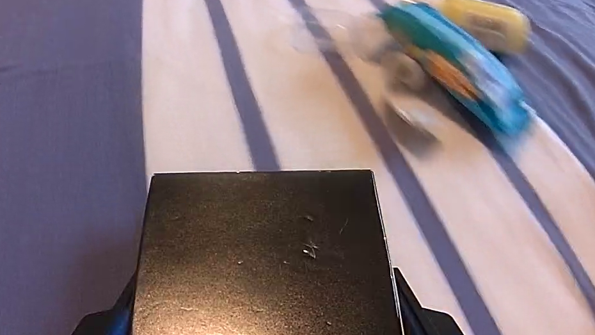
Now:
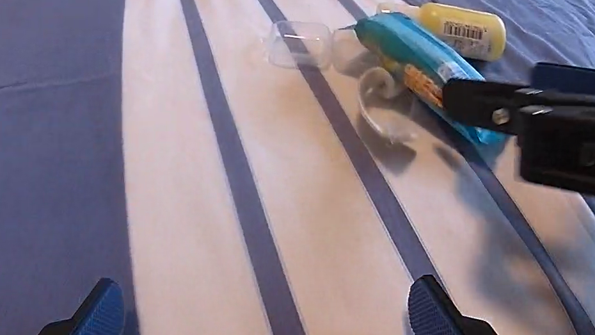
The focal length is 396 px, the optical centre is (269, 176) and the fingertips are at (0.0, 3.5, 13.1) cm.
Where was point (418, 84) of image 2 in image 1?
[443, 73]
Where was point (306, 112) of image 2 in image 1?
[329, 97]
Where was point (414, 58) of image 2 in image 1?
[440, 47]
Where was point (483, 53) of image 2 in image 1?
[506, 46]
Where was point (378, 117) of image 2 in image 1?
[404, 104]
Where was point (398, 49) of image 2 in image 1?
[423, 37]
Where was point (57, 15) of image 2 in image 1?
out of view
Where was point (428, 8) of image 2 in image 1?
out of view
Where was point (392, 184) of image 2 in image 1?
[417, 171]
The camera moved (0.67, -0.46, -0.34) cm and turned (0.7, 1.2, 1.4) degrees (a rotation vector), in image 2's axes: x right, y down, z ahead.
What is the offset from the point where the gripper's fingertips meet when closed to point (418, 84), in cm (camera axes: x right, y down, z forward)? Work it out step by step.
In image 1: (443, 73)
Lens distortion: too large to triangulate
Depth by eye ≈ 17.0 cm
Right of the camera ≈ 6.8 cm
Down from the camera ≈ -4.2 cm
Offset = (right, down, depth) − fingertips = (6.8, -4.2, 17.0) − (0.0, 3.5, 13.1) = (6.8, -7.7, 3.9) cm
Between the fingers? no
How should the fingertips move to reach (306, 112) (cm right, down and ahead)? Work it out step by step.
In image 1: (329, 97)
Lens distortion: too large to triangulate
Depth by eye ≈ 18.6 cm
Right of the camera = (x − centre x) × depth / focal length = (306 − 269) × 18.6 / 396 = 1.7 cm
Down from the camera = (y − centre y) × depth / focal length = (112 − 176) × 18.6 / 396 = -3.0 cm
Offset = (right, down, depth) − fingertips = (1.7, -3.0, 18.6) − (0.0, 3.5, 13.1) = (1.7, -6.5, 5.5) cm
Between the fingers? no
